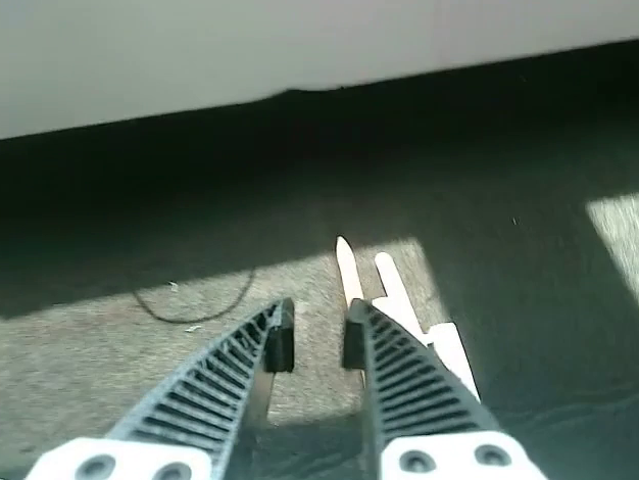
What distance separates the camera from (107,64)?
0.37m

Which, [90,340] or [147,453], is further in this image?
[90,340]

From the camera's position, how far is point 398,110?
0.43 meters

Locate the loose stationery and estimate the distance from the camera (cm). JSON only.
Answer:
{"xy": [395, 303], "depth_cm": 33.2}

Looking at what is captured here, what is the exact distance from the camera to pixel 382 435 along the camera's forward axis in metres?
0.08

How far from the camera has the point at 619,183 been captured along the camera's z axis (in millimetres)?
377

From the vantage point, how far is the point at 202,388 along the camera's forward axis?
10.3cm

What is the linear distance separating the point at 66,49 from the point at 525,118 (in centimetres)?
38.3

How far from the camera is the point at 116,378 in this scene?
0.32 m

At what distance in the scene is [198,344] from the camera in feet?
1.07

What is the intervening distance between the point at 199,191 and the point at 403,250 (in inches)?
7.07

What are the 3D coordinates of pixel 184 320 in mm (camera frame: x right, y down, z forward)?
(-98, 58, 336)

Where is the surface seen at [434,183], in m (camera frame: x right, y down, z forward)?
(0.097, -0.048, 0.386)

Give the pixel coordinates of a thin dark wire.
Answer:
(187, 321)

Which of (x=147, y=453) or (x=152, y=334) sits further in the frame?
(x=152, y=334)

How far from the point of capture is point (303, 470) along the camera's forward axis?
0.28 metres

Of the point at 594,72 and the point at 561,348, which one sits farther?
the point at 594,72

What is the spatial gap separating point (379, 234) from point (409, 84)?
0.571ft

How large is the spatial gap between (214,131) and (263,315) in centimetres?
33.2
